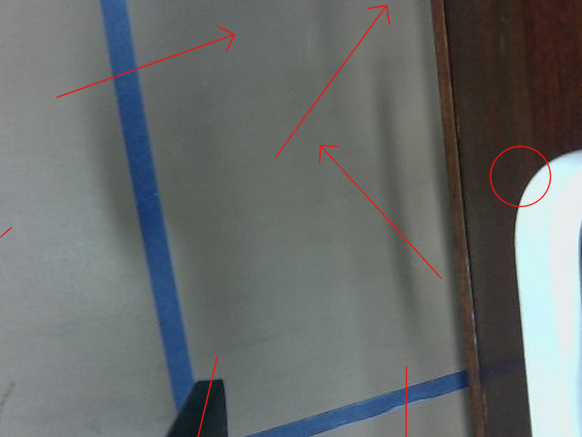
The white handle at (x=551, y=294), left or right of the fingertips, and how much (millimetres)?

36 millimeters right

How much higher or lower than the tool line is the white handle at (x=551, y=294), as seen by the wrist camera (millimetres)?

35 millimeters up

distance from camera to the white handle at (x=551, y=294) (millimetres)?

135 millimeters

